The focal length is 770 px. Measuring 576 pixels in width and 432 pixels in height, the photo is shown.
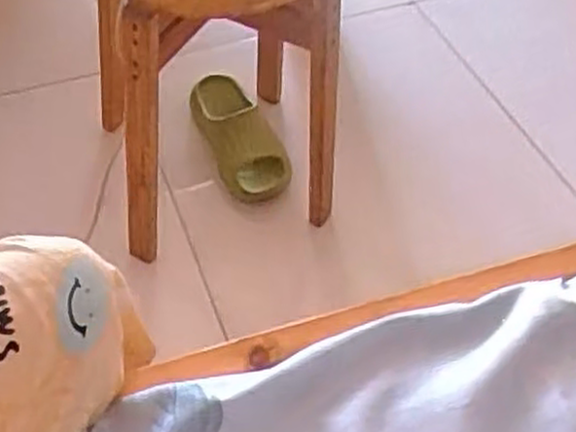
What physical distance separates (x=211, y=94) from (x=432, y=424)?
846 mm

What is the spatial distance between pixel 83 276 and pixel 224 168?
0.713 meters

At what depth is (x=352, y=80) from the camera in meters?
1.690

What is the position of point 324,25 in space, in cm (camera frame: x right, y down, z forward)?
(4.4, -23.1, 92.4)

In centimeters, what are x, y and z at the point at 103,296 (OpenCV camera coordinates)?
(-13.4, 5.8, 55.4)

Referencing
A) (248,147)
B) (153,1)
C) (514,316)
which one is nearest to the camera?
(514,316)

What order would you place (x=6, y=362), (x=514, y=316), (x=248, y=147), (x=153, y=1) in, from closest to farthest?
(x=6, y=362), (x=514, y=316), (x=153, y=1), (x=248, y=147)

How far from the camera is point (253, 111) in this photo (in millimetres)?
1248

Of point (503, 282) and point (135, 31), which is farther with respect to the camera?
point (135, 31)

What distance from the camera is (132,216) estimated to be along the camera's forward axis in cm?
107.5

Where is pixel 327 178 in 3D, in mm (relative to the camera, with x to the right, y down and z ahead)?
(58, -58, 1169)

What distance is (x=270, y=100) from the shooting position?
1.421 metres

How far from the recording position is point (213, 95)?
1.319 metres

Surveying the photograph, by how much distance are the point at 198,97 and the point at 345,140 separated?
0.560m

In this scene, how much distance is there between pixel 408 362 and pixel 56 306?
285 mm

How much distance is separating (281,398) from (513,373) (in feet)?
0.605

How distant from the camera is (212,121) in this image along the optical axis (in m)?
1.204

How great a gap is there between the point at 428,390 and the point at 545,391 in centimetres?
9.0

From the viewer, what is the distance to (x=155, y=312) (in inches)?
43.63

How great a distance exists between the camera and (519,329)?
2.168 feet

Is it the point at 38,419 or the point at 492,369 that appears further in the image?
the point at 492,369

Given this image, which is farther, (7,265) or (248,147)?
(248,147)

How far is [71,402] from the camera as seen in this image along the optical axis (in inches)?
20.59
